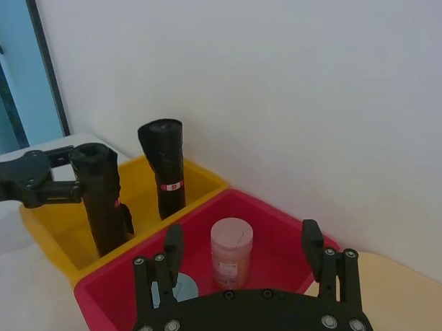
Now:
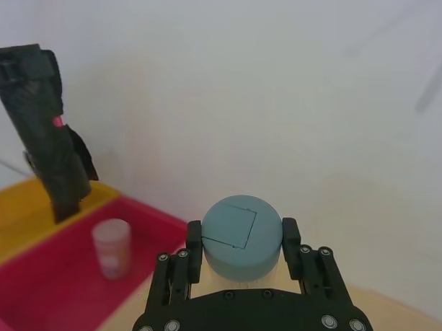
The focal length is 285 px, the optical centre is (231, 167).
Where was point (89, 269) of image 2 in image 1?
[199, 272]
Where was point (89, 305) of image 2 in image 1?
hidden
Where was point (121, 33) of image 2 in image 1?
out of view
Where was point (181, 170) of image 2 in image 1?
[321, 164]
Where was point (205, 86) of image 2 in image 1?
[389, 47]
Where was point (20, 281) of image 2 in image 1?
[132, 279]
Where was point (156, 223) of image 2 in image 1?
[278, 226]
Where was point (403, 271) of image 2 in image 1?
out of view
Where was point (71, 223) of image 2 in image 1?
[183, 217]
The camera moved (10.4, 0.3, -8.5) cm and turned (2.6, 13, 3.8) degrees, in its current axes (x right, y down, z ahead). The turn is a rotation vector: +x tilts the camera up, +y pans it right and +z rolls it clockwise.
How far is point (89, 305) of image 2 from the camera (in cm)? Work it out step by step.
Same point in image 1: hidden, so can't triangulate
Depth: about 38.3 cm
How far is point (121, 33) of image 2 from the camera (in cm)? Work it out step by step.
Same point in image 1: out of view, so can't triangulate
Depth: about 38.5 cm
